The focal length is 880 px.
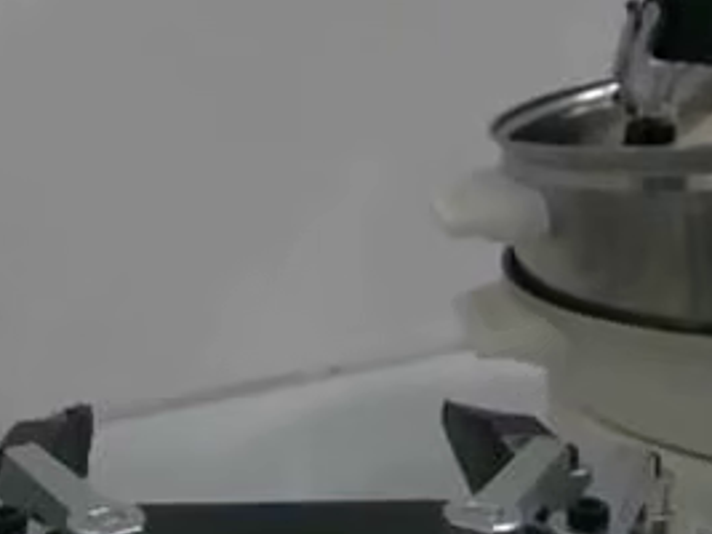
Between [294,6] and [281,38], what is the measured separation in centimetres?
2.7

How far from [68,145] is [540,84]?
38.4cm

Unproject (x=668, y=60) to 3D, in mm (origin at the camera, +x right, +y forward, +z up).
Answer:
(142, 426, 96)

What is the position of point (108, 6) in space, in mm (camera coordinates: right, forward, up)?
(-196, 661, 205)

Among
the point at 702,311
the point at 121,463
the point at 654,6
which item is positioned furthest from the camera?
the point at 121,463

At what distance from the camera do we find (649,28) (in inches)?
16.93

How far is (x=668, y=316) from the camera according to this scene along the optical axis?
362 mm

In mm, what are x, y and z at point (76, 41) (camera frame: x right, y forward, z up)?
(-223, 664, 179)

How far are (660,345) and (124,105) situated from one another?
46.6cm

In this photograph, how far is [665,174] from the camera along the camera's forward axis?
13.48 inches

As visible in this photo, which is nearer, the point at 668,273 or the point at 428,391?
the point at 668,273

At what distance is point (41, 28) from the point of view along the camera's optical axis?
0.66 metres

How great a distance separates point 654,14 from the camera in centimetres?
42.7

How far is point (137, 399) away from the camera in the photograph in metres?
0.74

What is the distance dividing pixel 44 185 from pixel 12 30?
4.97 inches

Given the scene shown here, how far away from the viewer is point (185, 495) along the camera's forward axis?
590mm

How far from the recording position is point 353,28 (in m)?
0.69

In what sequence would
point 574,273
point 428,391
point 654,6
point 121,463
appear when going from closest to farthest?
1. point 574,273
2. point 654,6
3. point 121,463
4. point 428,391

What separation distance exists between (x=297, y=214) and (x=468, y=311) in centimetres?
28.1

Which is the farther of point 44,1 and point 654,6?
point 44,1

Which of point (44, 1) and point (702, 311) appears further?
point (44, 1)

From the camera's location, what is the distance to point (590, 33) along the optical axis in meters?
0.72

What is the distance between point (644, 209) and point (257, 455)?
368 mm
